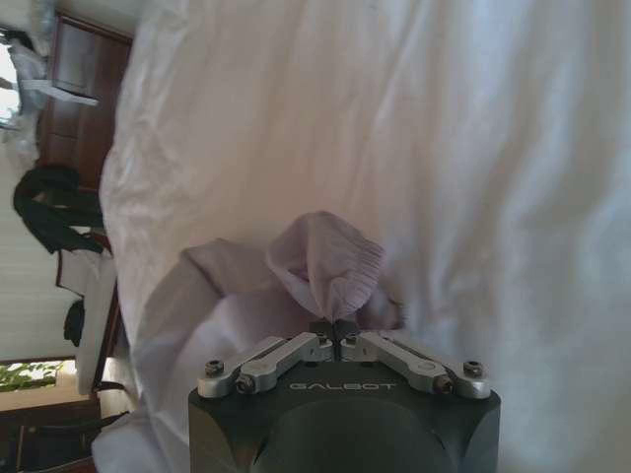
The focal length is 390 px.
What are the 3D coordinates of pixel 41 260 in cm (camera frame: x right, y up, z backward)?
(-246.4, -19.4, -350.5)

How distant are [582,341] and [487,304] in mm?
53

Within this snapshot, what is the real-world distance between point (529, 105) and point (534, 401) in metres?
0.172

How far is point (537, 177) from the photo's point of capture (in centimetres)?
22.2

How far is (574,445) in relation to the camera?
201 millimetres

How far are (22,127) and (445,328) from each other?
3.270 meters

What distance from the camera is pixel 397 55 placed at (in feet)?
1.024

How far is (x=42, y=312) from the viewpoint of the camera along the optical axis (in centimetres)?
375.9

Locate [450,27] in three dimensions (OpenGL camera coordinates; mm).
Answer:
(100, 153, -274)

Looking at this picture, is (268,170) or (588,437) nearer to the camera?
(588,437)

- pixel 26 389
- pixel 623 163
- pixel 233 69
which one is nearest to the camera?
pixel 623 163

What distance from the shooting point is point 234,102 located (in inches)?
22.91

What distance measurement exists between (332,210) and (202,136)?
402 mm

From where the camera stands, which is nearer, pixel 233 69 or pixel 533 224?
pixel 533 224

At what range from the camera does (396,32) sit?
313mm

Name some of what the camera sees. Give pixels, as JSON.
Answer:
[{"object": "shirt", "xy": [330, 262]}]

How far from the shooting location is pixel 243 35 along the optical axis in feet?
1.873

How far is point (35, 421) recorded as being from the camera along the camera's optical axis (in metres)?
4.273
